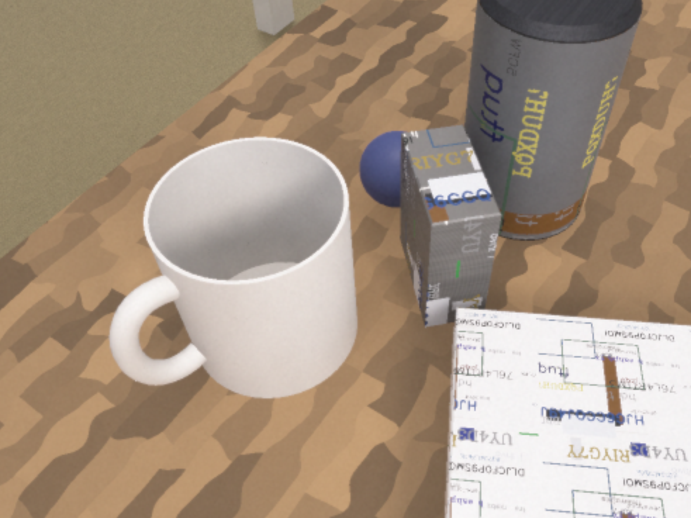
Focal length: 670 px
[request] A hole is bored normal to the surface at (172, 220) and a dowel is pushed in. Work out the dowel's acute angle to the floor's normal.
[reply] about 90°
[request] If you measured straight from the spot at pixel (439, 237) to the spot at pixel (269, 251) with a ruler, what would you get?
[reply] about 10.1cm
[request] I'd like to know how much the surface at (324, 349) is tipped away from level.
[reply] about 90°
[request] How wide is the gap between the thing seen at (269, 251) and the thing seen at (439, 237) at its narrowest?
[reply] about 3.0cm
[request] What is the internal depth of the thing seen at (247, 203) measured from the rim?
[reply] about 7.9cm
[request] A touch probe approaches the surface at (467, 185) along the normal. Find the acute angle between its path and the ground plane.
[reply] about 90°
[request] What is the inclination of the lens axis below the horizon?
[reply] about 50°
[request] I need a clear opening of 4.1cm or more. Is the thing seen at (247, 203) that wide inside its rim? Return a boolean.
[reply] true
